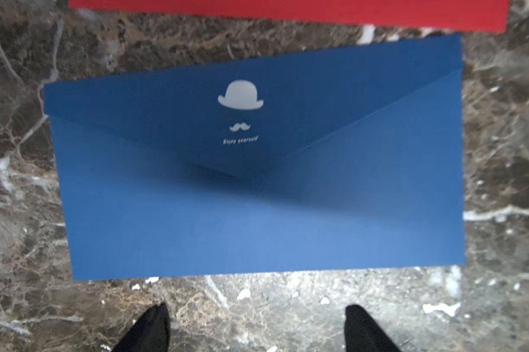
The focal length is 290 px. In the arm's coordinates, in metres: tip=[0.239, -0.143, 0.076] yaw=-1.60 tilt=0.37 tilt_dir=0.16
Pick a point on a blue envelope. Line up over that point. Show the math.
Blue envelope: at (259, 207)
Spot straight below the gripper: (257, 237)
Offset right in the picture ≈ 0.001 m
Offset up in the picture ≈ 0.016 m
Picture right, in the arm's axes = (cos(yaw), sin(yaw)) = (cos(-1.60), sin(-1.60)) = (-0.029, -1.000)
Picture up, in the arm's axes = (-sin(yaw), cos(yaw)) = (1.000, -0.029)
Move = offset right × picture right + offset up × picture up = 0.001 × (-0.029, -1.000) + 0.016 × (1.000, -0.029) = (0.016, -0.001) m
New position = tip + move = (0.239, -0.143) + (0.016, -0.001) = (0.255, -0.144) m
Distance to move = √(0.016² + (-0.001)²) = 0.016 m
Lined up already (within 0.02 m)? 0.016 < 0.02, so yes
